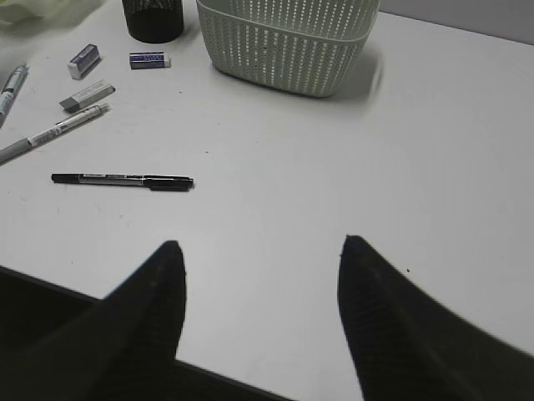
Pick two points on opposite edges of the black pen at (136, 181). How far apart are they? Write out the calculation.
True span ≈ 13.7 cm
Edge pixels: (52, 179), (193, 184)
Span in pixels = √((193 − 52)² + (184 − 179)²) = 141 px
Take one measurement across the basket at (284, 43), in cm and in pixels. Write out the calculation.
True span ≈ 18.7 cm
Edge pixels: (206, 48), (363, 48)
Span in pixels = 363 − 206 = 157 px
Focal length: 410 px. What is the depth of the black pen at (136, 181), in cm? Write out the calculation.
Distance = focal length × true span / span in pixels = 410 × 13.7 / 141 = 39.8 cm
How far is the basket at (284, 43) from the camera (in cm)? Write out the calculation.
Distance = focal length × true span / span in pixels = 410 × 18.7 / 157 = 48.8 cm
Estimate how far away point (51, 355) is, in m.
0.065
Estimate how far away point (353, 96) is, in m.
0.517
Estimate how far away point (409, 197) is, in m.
0.424
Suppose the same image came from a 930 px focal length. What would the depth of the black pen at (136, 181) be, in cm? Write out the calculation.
Distance = focal length × true span / span in pixels = 930 × 13.7 / 141 = 90.4 cm
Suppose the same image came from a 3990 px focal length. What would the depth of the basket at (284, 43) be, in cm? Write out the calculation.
Distance = focal length × true span / span in pixels = 3990 × 18.7 / 157 = 475.2 cm
